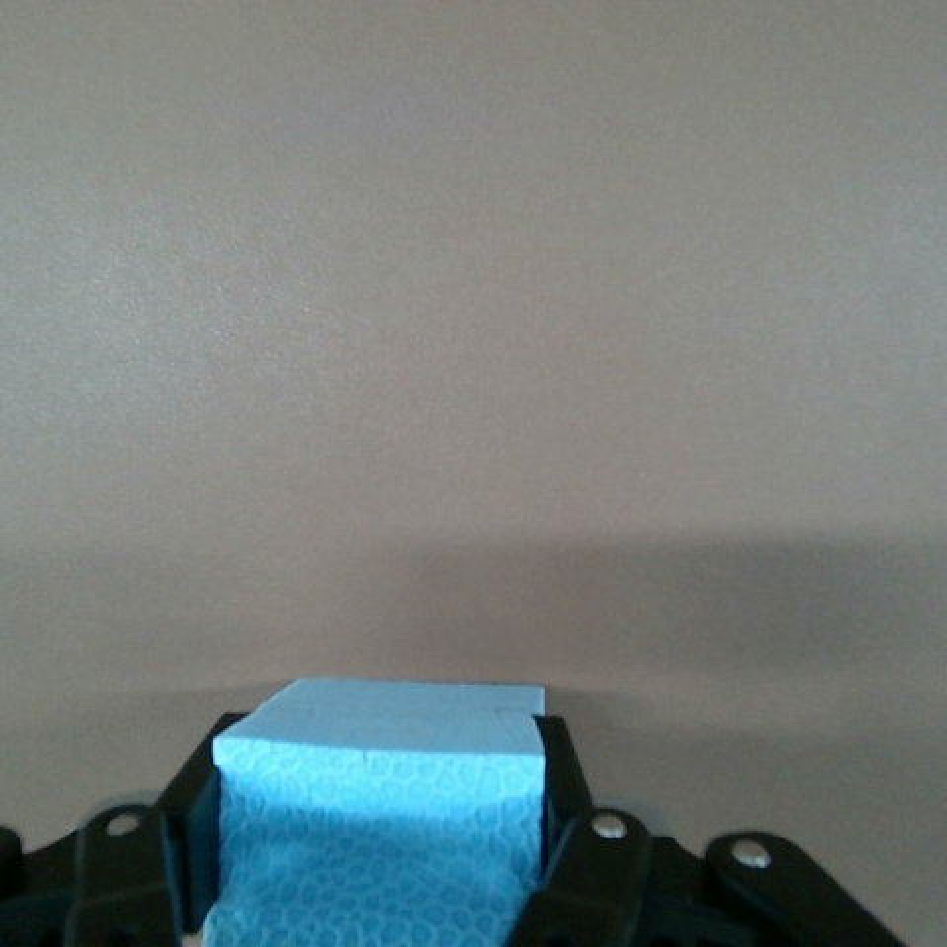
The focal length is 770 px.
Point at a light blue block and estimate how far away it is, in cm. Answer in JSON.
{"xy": [383, 800], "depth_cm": 13.0}
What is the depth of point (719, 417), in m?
0.18
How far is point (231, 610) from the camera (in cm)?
18.4
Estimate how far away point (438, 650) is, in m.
0.18
